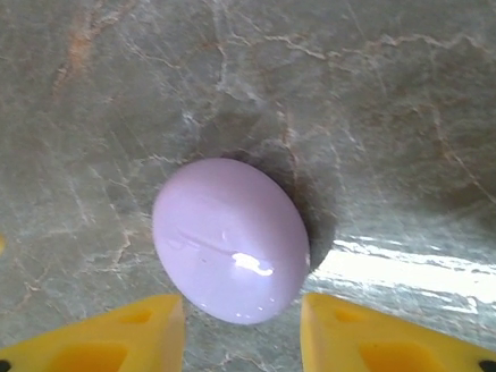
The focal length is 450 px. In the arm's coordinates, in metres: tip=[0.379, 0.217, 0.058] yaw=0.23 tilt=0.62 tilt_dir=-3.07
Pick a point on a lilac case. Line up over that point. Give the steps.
Lilac case: at (230, 238)
Spot straight below the gripper: (294, 260)
Error right in the image ≈ -0.016 m
Error up in the image ≈ 0.004 m
Image right, in the arm's axes = (cos(yaw), sin(yaw)) = (cos(0.23), sin(0.23)) = (0.974, 0.228)
Image up, in the arm's axes = (-sin(yaw), cos(yaw)) = (-0.228, 0.974)
Move = error right × image right + error up × image up = -0.016 × (0.974, 0.228) + 0.004 × (-0.228, 0.974) = (-0.016, 0.000) m
Goal = tip + move = (0.379, 0.217) + (-0.016, 0.000) = (0.363, 0.217) m
Distance to move = √((-0.016)² + 0.000²) = 0.016 m
Lined up to begin with (within 0.02 m)? 0.016 < 0.02, so yes
